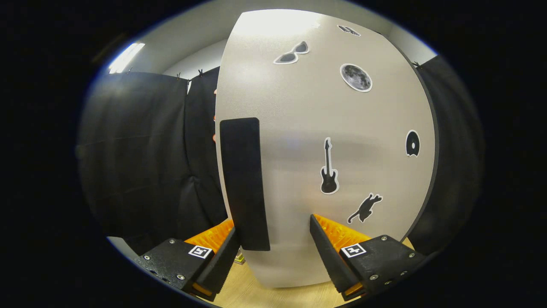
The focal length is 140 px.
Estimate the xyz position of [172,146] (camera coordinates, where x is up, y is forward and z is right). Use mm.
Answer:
(95, 704, -669)

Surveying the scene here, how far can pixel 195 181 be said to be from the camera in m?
0.82

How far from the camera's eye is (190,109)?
2.561 feet

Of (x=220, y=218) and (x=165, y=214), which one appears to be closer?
(x=165, y=214)

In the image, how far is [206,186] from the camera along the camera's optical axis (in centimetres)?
84.3

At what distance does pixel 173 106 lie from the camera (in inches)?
26.80

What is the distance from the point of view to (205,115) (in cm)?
81.4

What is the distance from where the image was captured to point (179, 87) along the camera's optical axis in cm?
68.5

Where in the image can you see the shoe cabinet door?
(324, 141)

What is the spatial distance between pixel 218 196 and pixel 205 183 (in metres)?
0.14

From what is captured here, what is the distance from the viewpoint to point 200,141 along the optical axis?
0.82 m

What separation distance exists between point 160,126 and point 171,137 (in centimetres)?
11.8

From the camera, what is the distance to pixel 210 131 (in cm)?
82.4

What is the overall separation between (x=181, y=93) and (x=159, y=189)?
0.76 metres

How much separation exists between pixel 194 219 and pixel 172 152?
0.54 metres

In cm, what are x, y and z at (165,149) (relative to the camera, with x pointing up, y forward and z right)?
(7.2, 66.2, -69.5)
